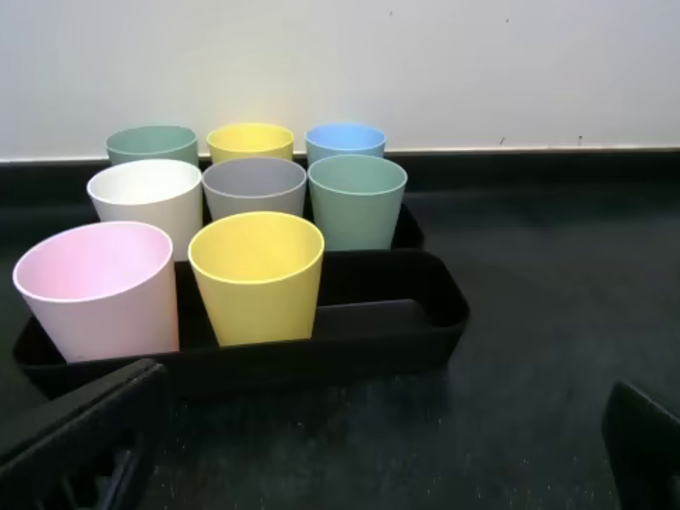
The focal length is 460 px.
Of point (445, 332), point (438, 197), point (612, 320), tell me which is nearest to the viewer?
point (445, 332)

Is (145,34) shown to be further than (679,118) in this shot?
No

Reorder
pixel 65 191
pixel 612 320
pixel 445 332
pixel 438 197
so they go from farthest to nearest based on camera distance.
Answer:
pixel 438 197 > pixel 65 191 > pixel 612 320 > pixel 445 332

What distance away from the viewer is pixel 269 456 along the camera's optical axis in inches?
9.49

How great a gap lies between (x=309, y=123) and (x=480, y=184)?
21.2cm

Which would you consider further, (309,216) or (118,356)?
(309,216)

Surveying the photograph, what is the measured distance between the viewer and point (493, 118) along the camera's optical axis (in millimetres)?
507

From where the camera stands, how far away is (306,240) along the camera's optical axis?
10.97 inches

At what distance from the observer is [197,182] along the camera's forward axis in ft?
1.073

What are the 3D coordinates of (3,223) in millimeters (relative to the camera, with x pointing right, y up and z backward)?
(-315, 30, -443)

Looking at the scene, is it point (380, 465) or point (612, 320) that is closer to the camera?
point (380, 465)

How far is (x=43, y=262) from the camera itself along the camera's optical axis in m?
0.255

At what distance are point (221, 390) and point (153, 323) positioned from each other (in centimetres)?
5.4

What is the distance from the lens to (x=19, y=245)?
41.0 centimetres

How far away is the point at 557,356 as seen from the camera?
0.310m

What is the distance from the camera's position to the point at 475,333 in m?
0.328

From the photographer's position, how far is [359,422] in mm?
260

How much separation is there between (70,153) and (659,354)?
1.750ft

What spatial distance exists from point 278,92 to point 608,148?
1.339 feet

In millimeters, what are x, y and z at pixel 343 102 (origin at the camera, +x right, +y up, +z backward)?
(4, 155, -469)

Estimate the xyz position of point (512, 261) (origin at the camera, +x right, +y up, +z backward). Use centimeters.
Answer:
(15.9, -0.6, -41.5)

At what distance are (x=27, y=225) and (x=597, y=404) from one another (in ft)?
1.619

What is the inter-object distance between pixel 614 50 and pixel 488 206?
21.9 centimetres
